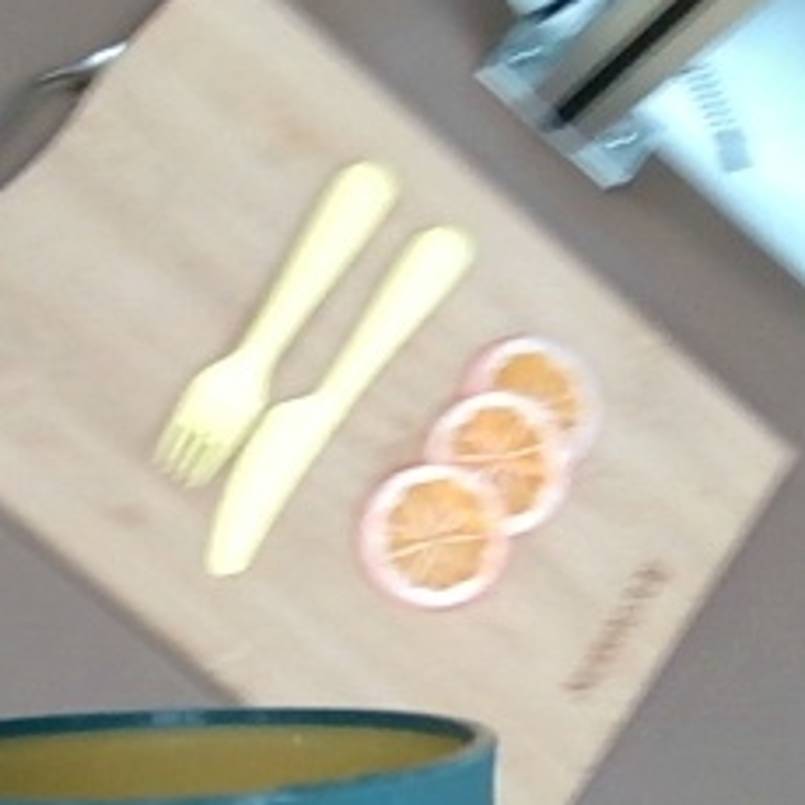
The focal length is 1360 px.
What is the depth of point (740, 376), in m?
0.607
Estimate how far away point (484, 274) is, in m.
0.565
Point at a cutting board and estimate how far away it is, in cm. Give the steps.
Position in the image: (36, 348)
Endpoints: (34, 162), (638, 700)
Size in the image = √((638 − 34)² + (700 − 162)²) = 809 px
Real size ≈ 32.3 cm
Distance from the camera = focal length × real size / size in the image = 1360 × 32.3 / 809 = 54.3 cm
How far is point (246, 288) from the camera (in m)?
0.538
